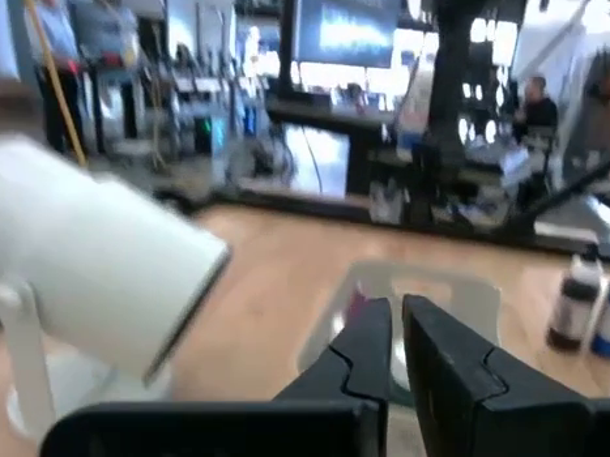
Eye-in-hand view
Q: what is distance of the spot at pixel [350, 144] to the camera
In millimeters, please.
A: 1166
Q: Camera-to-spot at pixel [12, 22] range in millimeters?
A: 5285
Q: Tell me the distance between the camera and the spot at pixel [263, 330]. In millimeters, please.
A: 427
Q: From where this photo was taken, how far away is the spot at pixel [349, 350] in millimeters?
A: 73
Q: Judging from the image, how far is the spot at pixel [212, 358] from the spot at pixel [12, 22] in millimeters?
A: 6391
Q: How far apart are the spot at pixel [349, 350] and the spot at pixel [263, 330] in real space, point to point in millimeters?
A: 365
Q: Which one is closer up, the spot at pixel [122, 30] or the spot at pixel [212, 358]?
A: spot at pixel [212, 358]
